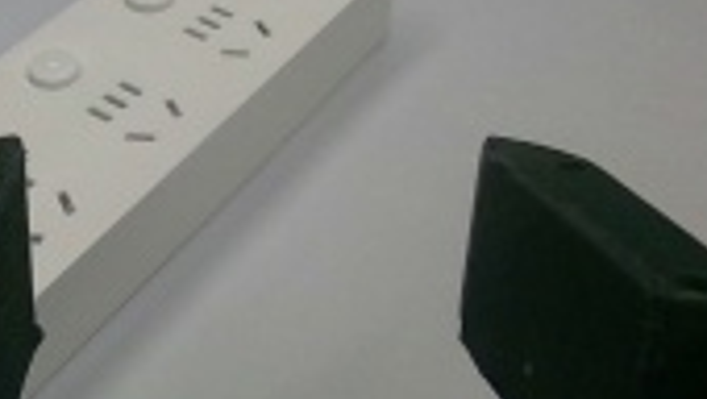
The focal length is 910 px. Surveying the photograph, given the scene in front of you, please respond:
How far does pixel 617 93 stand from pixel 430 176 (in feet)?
0.242

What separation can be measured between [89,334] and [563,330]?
0.153 metres

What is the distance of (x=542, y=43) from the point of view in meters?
0.321

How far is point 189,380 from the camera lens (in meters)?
0.216

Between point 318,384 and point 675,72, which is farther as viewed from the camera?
point 675,72

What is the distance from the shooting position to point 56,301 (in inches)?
7.88

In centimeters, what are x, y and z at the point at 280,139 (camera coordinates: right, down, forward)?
(-2.3, -1.8, 27.3)

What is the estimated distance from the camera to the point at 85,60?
249 millimetres

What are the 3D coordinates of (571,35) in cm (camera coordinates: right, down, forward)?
(7.1, -5.5, 32.5)

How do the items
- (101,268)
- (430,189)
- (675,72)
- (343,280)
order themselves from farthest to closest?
(675,72) > (430,189) > (343,280) > (101,268)

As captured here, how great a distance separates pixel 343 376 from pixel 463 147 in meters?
0.091

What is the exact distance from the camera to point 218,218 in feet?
0.831

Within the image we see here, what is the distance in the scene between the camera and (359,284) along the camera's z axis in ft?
0.795

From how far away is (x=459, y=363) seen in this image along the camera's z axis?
0.229 metres

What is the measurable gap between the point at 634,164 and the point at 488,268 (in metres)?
0.186

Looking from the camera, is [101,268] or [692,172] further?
[692,172]

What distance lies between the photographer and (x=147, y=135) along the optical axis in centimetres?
23.1

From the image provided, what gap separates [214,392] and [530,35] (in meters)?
0.175

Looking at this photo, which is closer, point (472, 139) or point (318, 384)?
point (318, 384)

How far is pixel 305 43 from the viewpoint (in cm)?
26.2

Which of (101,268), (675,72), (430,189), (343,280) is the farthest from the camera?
(675,72)

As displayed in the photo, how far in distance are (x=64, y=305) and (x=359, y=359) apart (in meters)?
0.074

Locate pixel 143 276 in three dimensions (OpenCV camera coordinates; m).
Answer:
(-0.055, 0.020, 0.232)
